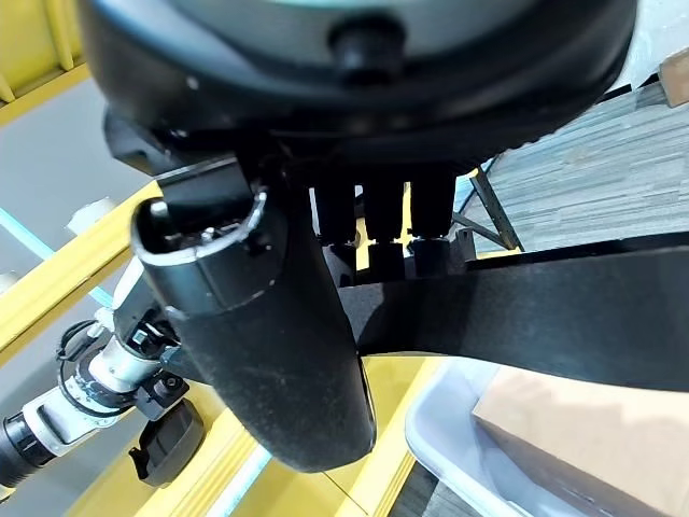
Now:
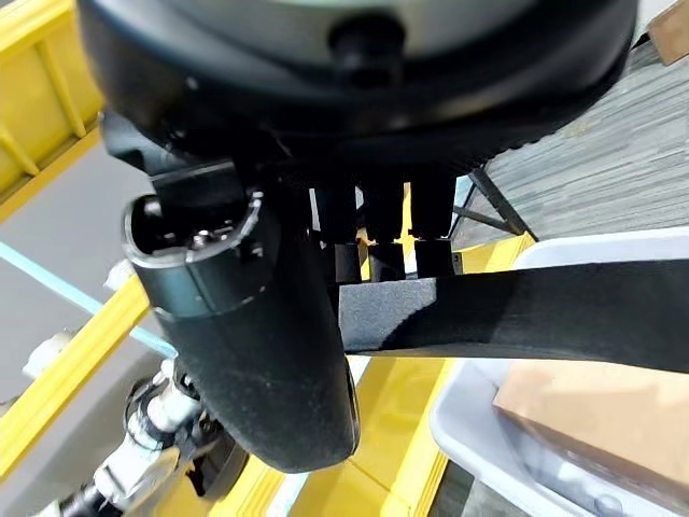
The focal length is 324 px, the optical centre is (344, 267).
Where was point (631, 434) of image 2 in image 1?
[618, 459]
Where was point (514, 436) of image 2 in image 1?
[487, 449]
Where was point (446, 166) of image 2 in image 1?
on the gripper
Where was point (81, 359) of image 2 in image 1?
[24, 305]
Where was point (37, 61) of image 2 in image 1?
out of view
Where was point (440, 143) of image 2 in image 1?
on the gripper
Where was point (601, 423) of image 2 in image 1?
[586, 445]
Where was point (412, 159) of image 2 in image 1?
on the gripper
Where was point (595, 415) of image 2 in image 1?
[581, 435]
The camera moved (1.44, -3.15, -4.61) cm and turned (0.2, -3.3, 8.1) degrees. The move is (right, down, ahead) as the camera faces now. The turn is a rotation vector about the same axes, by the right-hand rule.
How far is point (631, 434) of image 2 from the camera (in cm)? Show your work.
Same point in image 1: (618, 459)
Lens distortion: small
Corrected for the turn = (618, 459) rotated by (-0.2, 3.3, -8.1) degrees = (679, 427)
Parallax in x = 679 - 631 = 48 px
Pixels from centre = 679 - 344 = 335 px
Depth = (focal length × move right - pixels from centre × move ahead) / parallax = (324 × 1.44 - 335 × (-4.61)) / 48 = (466.56 - (-1544.35)) / 48 = 2010.91 / 48 = 41.9 cm
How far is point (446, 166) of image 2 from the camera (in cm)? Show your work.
Same point in image 1: it moves with the camera, so can't triangulate
Depth ≈ 7.3 cm
